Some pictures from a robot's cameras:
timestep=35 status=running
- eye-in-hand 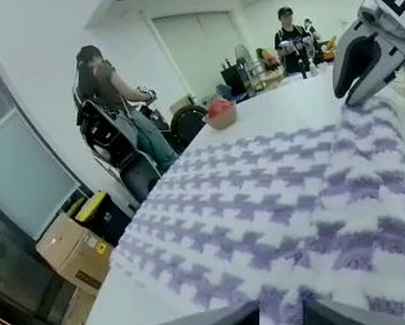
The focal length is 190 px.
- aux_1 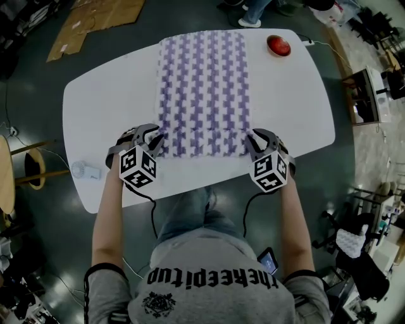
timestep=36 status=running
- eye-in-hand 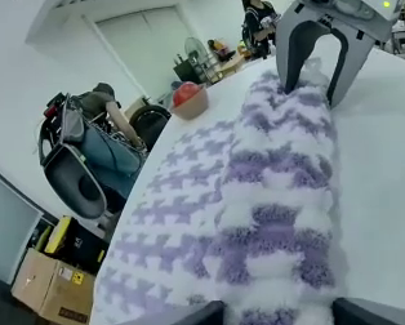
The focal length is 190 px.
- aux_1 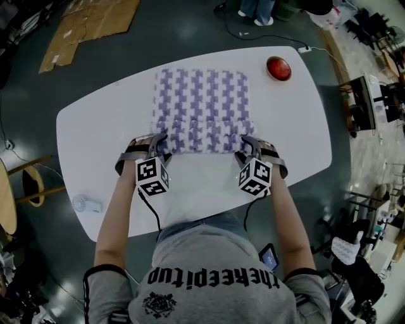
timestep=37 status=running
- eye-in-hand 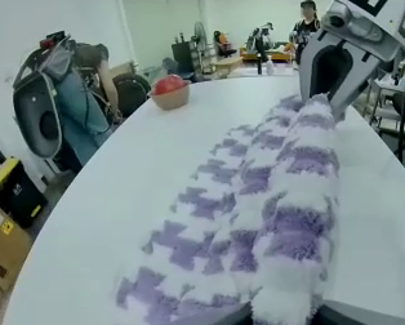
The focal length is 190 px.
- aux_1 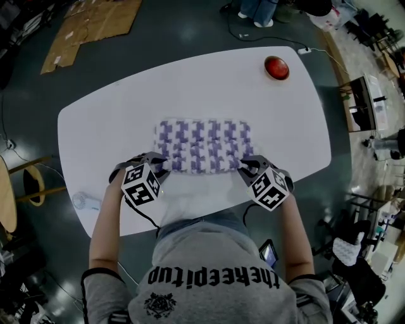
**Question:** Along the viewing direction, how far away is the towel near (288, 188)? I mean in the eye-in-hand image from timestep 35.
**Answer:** 9.1 in or so.

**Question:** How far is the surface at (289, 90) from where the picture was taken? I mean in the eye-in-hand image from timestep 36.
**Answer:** Somewhere near 9.0 in.

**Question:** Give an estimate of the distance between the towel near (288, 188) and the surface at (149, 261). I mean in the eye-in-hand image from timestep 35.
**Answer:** approx 9.4 in

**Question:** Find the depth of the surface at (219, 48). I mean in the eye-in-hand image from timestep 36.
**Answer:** 256.3 in.

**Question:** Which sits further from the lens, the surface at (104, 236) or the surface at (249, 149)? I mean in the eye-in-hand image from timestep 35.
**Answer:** The surface at (104, 236) is deeper.

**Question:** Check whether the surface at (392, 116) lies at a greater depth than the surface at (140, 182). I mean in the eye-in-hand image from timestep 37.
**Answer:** Yes.

